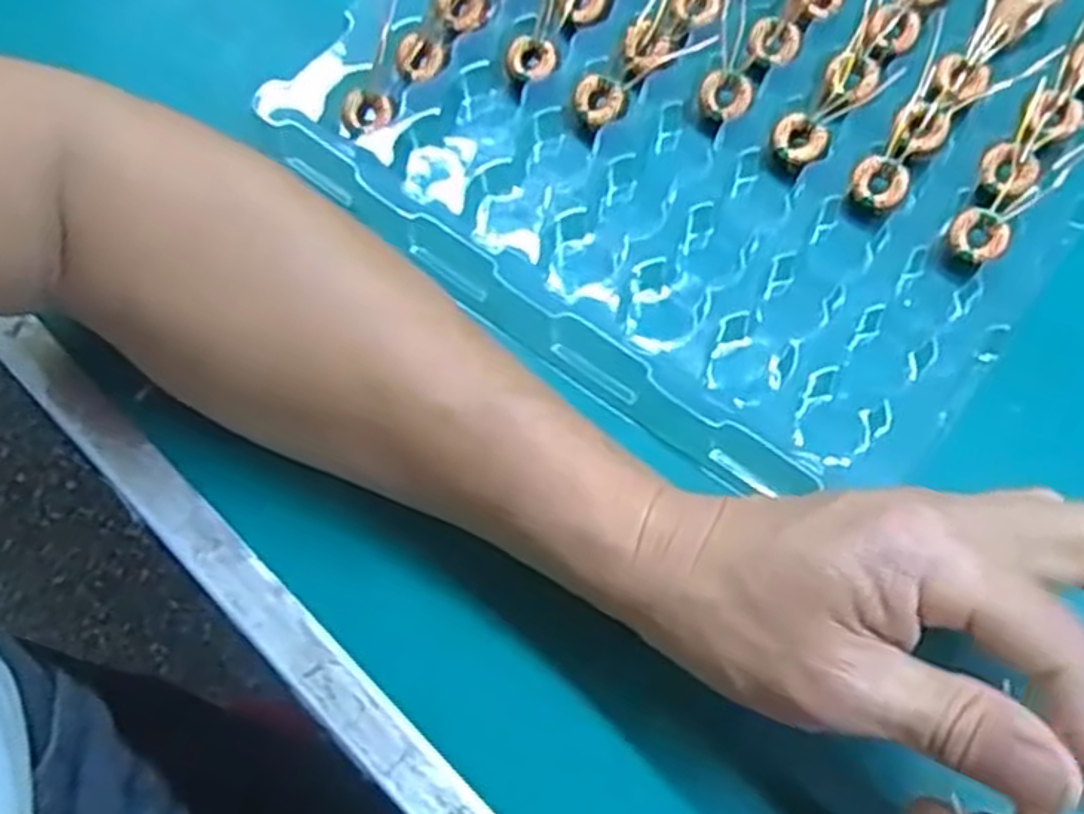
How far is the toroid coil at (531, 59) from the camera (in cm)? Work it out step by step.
Endpoints: (505, 59), (558, 59)
True size: about 2.2 cm
Size in pixels = 558 - 505 = 53 px
Focal length: about 970 px
Depth = focal length * true size / size in pixels = 970 * 2.2 / 53 = 40.3 cm
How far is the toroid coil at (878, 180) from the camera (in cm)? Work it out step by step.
Endpoints: (849, 184), (909, 184)
True size: about 2.3 cm
Size in pixels = 909 - 849 = 60 px
Depth = focal length * true size / size in pixels = 970 * 2.3 / 60 = 37.2 cm
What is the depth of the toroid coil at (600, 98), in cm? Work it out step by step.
Endpoints: (572, 101), (627, 101)
True size: about 2.2 cm
Size in pixels = 627 - 572 = 55 px
Depth = focal length * true size / size in pixels = 970 * 2.2 / 55 = 38.8 cm
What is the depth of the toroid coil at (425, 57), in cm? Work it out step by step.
Endpoints: (395, 57), (448, 57)
True size: about 2.2 cm
Size in pixels = 448 - 395 = 53 px
Depth = focal length * true size / size in pixels = 970 * 2.2 / 53 = 40.3 cm
